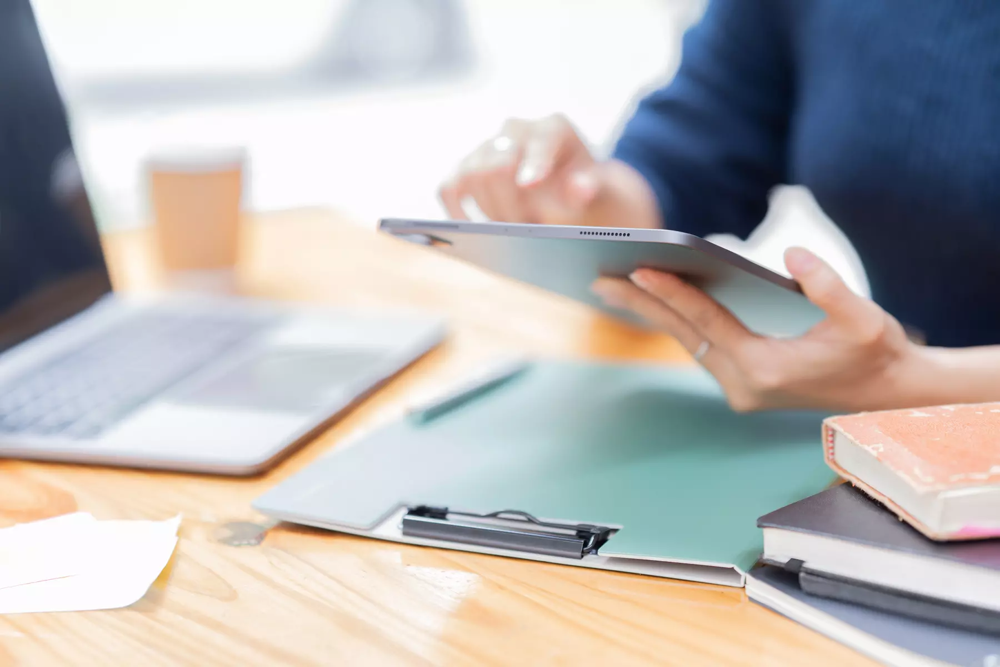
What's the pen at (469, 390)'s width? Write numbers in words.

Eleven millimetres

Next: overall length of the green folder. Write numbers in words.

Three hundred six millimetres

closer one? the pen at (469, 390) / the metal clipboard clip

The metal clipboard clip

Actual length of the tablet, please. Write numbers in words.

Two hundred thirty-three millimetres

